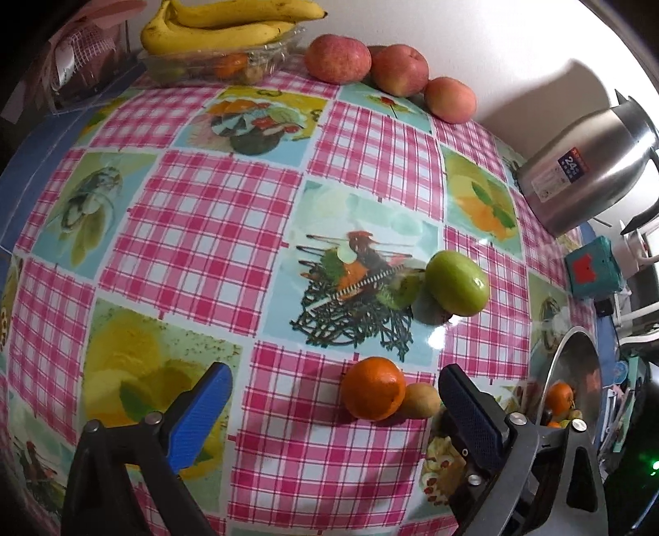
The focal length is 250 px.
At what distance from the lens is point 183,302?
13.1 cm

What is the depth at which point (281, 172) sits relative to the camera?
0.17 meters

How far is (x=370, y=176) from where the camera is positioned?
0.617 ft

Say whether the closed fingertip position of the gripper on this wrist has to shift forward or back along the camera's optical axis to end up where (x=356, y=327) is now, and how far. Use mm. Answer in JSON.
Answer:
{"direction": "forward", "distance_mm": 23}

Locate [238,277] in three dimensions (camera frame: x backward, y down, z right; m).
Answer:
(-0.144, -0.007, -0.057)

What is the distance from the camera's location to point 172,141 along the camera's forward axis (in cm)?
15.4

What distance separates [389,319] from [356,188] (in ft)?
0.33

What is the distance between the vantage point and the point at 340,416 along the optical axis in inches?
5.38

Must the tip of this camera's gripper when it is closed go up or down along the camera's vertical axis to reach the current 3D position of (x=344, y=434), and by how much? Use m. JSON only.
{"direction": "down", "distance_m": 0.051}

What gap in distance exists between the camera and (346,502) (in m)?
0.12

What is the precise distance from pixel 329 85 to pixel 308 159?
0.14m

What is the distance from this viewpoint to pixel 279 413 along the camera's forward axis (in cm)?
12.9

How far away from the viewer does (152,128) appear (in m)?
0.15

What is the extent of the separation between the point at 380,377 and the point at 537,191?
1.089 ft

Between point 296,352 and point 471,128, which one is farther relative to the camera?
point 471,128

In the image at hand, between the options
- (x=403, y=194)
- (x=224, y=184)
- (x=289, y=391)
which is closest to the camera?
(x=289, y=391)

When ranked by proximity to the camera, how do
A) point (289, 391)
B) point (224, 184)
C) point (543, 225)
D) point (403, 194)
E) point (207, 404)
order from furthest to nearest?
1. point (543, 225)
2. point (403, 194)
3. point (224, 184)
4. point (289, 391)
5. point (207, 404)

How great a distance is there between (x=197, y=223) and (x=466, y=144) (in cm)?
31.5

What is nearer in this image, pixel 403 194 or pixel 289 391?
pixel 289 391

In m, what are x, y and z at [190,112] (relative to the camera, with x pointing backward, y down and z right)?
(-0.165, -0.167, -0.135)

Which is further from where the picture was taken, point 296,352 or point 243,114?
point 243,114

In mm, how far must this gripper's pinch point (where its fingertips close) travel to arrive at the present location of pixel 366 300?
46

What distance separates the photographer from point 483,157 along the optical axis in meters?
0.25

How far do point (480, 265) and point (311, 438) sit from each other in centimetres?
19.1

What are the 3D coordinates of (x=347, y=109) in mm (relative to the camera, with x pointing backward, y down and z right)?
(-210, -184, 13)

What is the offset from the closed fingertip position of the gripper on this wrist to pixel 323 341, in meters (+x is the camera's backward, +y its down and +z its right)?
(-0.016, -0.004, -0.006)

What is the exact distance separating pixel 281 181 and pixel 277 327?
0.10 metres
